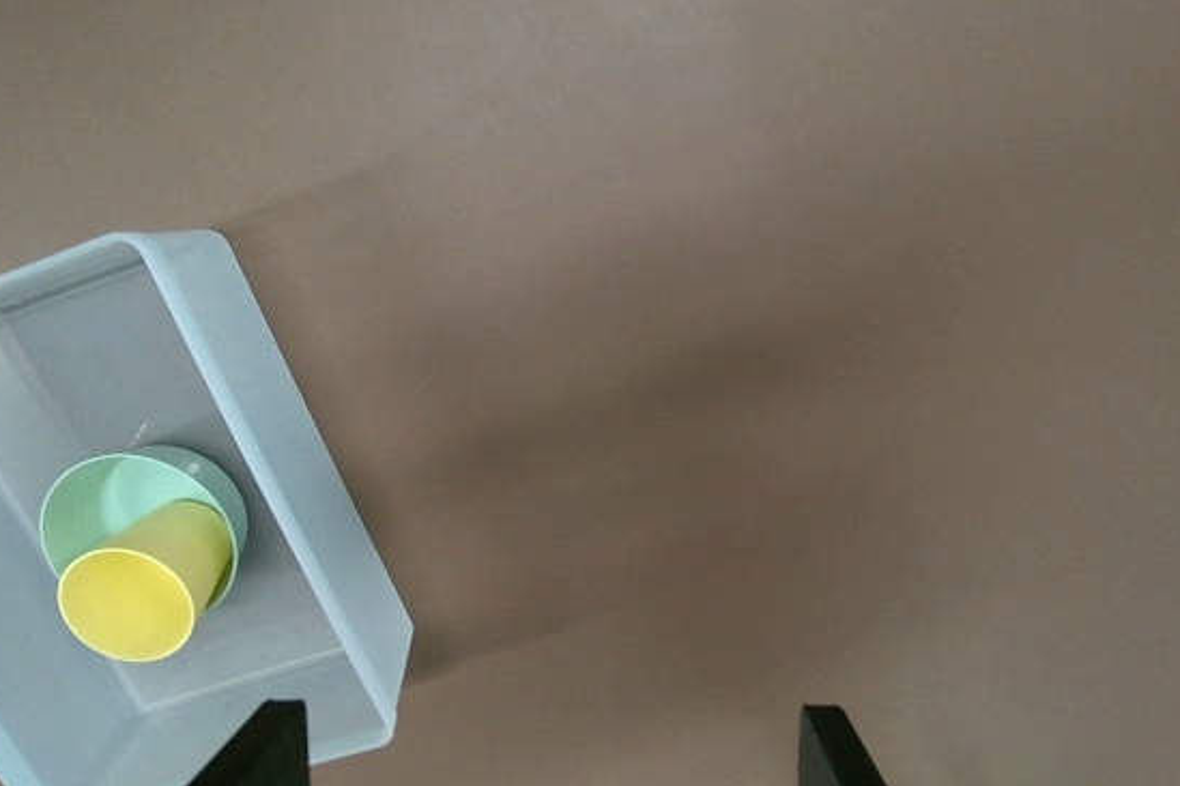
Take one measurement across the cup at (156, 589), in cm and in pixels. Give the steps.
Physical span ≈ 7.2 cm
Opposite edges: (122, 532), (186, 638)
Span in the image = √((186 − 122)² + (638 − 532)²) = 124 px
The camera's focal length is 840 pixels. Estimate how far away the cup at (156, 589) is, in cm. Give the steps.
Distance from the camera = focal length × physical span ÷ span in the image = 840 × 7.2 ÷ 124 = 48.8 cm
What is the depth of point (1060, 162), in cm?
48.4
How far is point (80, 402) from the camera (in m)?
0.531
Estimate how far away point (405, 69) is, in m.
0.467
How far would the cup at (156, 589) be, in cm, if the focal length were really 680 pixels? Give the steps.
Distance from the camera = focal length × physical span ÷ span in the image = 680 × 7.2 ÷ 124 = 39.5 cm
